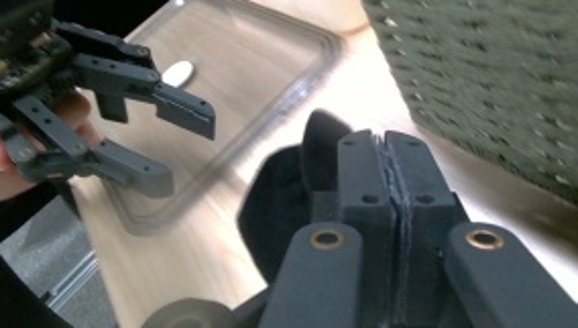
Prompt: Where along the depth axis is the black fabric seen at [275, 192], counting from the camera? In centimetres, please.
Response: approx. 26.8 cm

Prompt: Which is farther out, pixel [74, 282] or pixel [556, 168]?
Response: pixel [74, 282]

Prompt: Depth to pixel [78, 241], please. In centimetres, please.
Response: approx. 152.2 cm

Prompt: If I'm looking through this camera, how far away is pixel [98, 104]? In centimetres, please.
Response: approx. 31.8 cm

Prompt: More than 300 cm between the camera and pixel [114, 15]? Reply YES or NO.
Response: NO

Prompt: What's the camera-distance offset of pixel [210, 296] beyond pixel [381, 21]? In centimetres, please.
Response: approx. 5.9 cm

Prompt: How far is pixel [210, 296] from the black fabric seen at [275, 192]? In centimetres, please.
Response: approx. 6.7 cm

